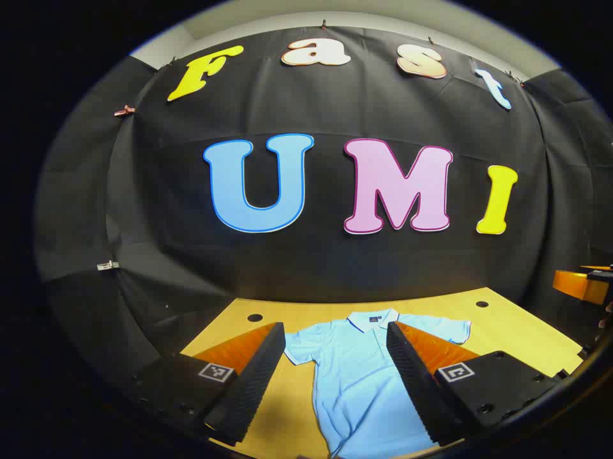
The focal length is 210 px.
Question: Which would the camera see as farther away: the light blue polo shirt at 350,382 or the point at 331,349? Answer in a sentence.
Answer: Between the light blue polo shirt at 350,382 and the point at 331,349, the one lying at greater depth is the point at 331,349.

Question: distance from camera to the point at 252,378 (millimetres)? Answer in a sentence.
Answer: The picture puts the point at 252,378 at a depth of 75 mm.

Question: Which sits closer to the camera, the point at 253,202 or the point at 401,333, in this frame? Answer in a sentence.
Answer: Depth-wise, of the point at 253,202 and the point at 401,333, the nearer is the point at 401,333.

Question: How far is the point at 331,349 from the light blue polo shirt at 350,382 (millimetres)? Answer in a sentence.
Answer: Between the point at 331,349 and the light blue polo shirt at 350,382, the distance is 146 mm.

Question: Distance, the point at 253,202 to the point at 235,124 (millimetres)? Answer in a sentence.
Answer: The estimated distance from the point at 235,124 to the point at 253,202 is 291 mm.

